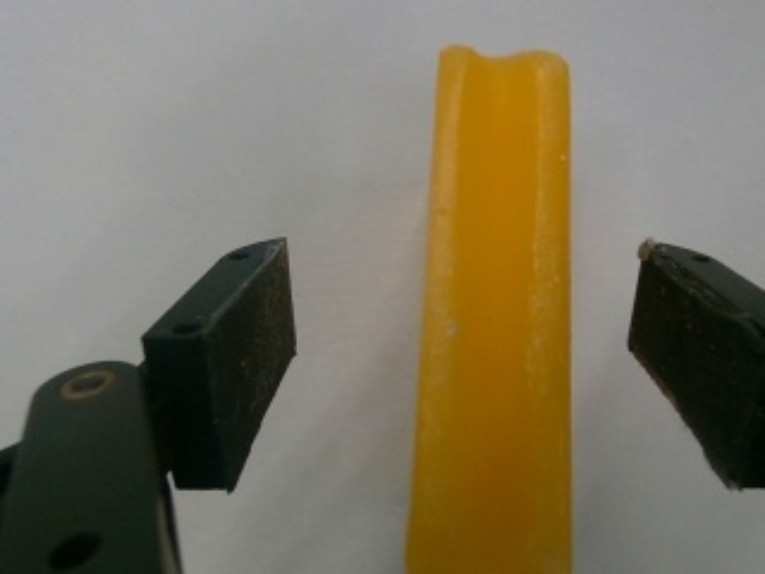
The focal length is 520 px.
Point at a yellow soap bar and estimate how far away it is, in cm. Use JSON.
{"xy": [491, 469], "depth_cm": 9.7}
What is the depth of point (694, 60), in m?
0.19
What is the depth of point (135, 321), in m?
0.17
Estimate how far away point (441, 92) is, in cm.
11.4
